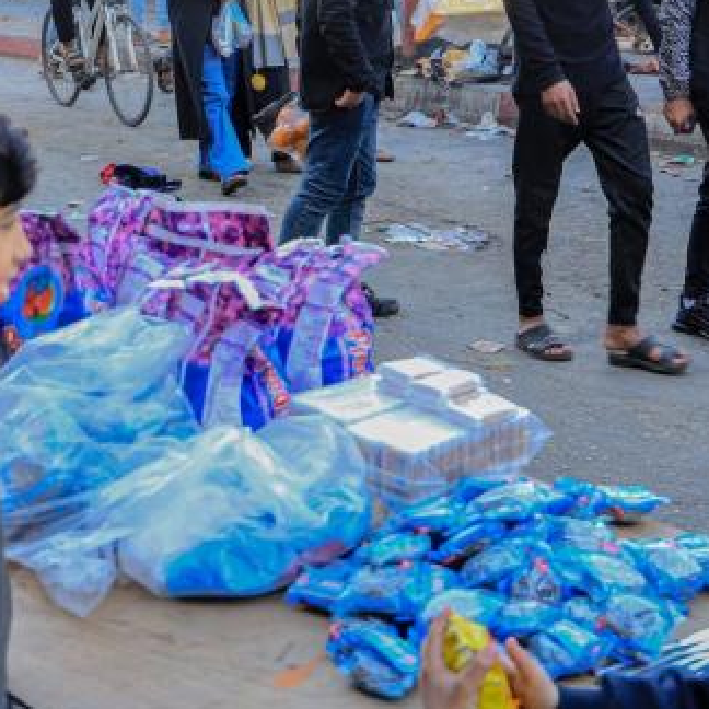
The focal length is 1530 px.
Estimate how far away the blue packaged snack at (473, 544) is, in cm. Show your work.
Edges: (436, 562), (501, 521)
Actual span ≈ 13.4 cm
Span in the image = sqrt((501 - 436)^2 + (562 - 521)^2) = 77 px
Depth = focal length * actual span / span in the image = 1530 * 13.4 / 77 = 266.3 cm
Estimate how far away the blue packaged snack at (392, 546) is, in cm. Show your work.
Edges: (351, 554), (432, 542)
Actual span ≈ 14.1 cm
Span in the image = sqrt((432 - 351)^2 + (554 - 542)^2) = 82 px
Depth = focal length * actual span / span in the image = 1530 * 14.1 / 82 = 263.1 cm
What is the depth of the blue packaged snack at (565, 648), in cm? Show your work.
Edges: (543, 667), (596, 631)
Actual span ≈ 9.6 cm
Span in the image = sqrt((596 - 543)^2 + (667 - 631)^2) = 64 px
Depth = focal length * actual span / span in the image = 1530 * 9.6 / 64 = 229.5 cm
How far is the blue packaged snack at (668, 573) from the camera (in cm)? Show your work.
Edges: (633, 538), (687, 602)
Actual span ≈ 13.9 cm
Span in the image = sqrt((687 - 633)^2 + (602 - 538)^2) = 84 px
Depth = focal length * actual span / span in the image = 1530 * 13.9 / 84 = 253.2 cm
